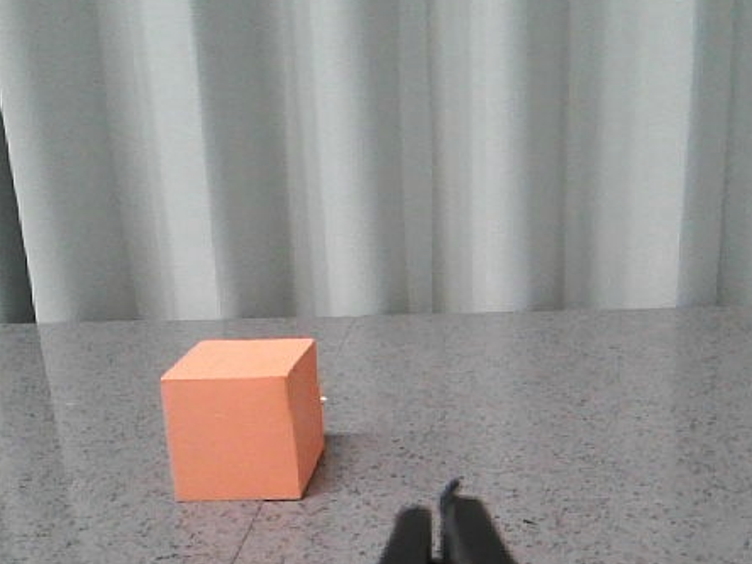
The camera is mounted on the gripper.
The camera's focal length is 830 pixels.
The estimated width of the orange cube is 81 mm.
